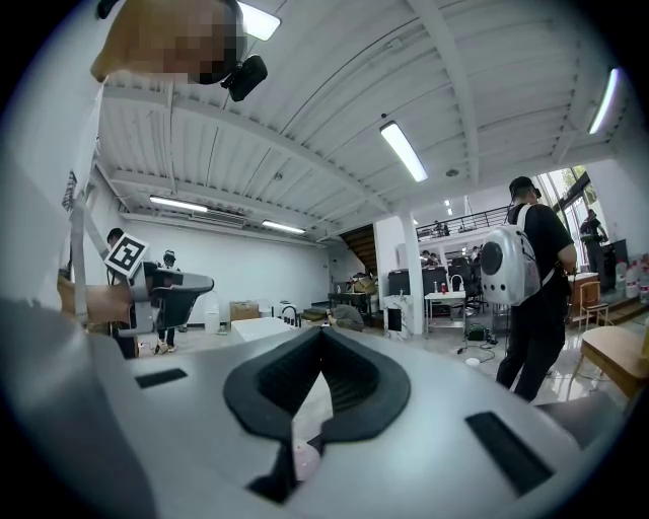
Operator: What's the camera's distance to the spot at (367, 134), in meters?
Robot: 1.540 meters
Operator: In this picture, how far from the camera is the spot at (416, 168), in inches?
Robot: 65.6 inches
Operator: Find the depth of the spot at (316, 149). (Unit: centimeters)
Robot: 180.4 centimeters
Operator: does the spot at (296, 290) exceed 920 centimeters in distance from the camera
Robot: no
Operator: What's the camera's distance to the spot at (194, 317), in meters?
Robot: 2.883 meters
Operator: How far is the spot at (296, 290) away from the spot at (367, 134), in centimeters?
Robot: 451.5 centimeters
